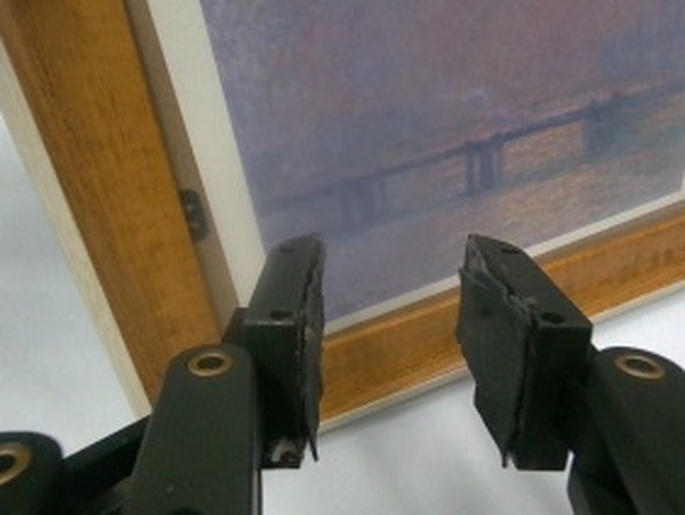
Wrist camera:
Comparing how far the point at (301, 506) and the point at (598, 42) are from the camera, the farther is the point at (301, 506).
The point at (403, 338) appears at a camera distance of 173 millimetres.
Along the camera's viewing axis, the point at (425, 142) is 135 millimetres out.
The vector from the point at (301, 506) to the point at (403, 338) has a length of 61 millimetres.
